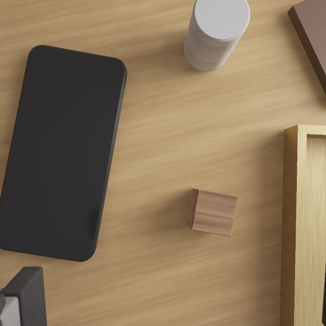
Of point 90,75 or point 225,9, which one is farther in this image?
point 90,75

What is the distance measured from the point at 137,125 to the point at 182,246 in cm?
9.3

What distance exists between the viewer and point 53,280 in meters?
0.199

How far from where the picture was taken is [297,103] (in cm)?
21.1

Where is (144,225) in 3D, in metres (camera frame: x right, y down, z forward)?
(-0.014, 0.045, 0.203)

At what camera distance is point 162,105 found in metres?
0.207

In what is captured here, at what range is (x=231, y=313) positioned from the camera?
203 mm

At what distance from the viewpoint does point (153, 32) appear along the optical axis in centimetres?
20.9

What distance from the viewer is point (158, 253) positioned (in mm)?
203

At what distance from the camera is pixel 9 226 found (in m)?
0.192

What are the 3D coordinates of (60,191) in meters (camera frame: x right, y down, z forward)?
(-0.070, 0.019, 0.194)

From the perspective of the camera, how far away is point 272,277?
20.5 cm

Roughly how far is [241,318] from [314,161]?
0.124 metres

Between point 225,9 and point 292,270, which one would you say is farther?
point 292,270

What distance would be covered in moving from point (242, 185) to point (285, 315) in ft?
0.305

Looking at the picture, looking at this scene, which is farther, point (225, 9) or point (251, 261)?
point (251, 261)

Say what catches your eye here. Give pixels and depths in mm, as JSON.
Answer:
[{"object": "block", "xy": [212, 212], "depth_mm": 180}, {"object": "cylinder", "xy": [215, 32], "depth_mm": 161}, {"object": "phone", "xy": [61, 153], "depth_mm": 195}]

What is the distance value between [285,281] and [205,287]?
0.056 m
